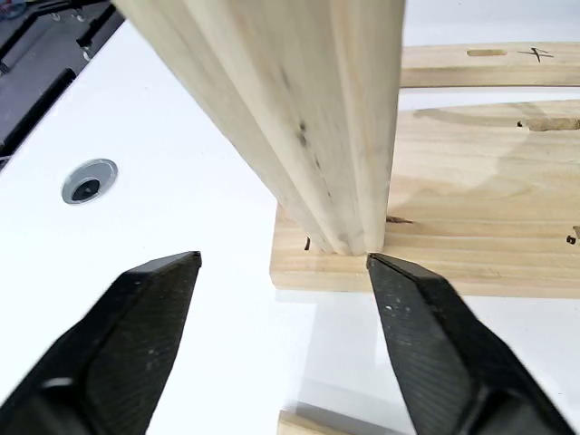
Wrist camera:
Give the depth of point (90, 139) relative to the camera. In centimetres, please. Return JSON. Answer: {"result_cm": 30.9}
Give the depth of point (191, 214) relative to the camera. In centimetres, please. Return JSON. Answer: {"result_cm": 23.4}
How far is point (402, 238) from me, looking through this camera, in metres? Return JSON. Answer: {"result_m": 0.163}
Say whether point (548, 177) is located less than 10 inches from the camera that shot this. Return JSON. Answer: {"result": true}
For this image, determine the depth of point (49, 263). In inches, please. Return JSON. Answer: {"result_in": 9.3}
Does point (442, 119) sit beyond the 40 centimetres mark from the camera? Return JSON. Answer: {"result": false}
